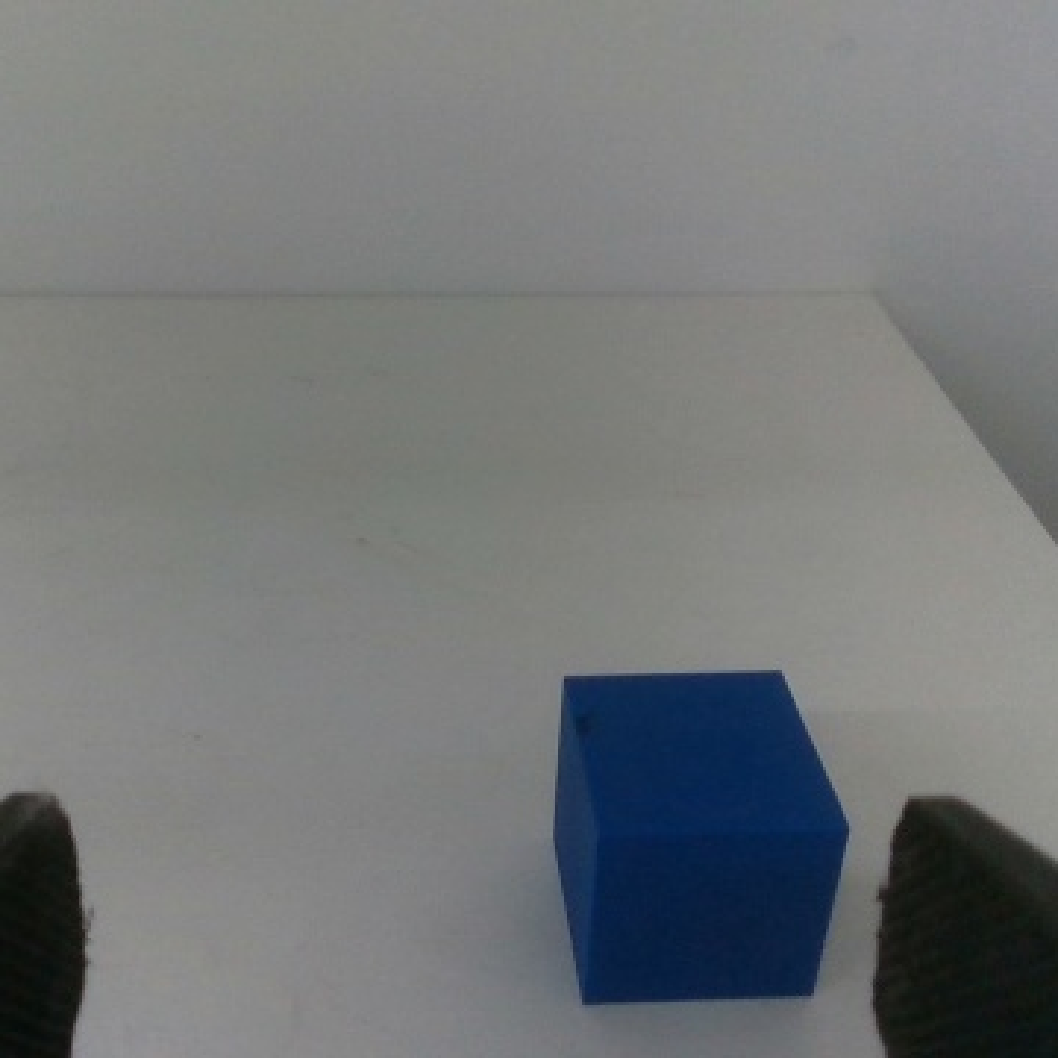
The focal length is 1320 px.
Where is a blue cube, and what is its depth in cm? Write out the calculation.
Pixel: (700, 824)
Opposite edges: (698, 674), (706, 997)
Size in the image = sqrt((706 - 698)**2 + (997 - 674)**2) = 323 px
Physical size ~ 6.8 cm
Distance from the camera = focal length * physical size / size in the image = 1320 * 6.8 / 323 = 27.8 cm
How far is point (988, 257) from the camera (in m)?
0.626
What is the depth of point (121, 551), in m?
0.441
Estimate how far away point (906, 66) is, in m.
0.583
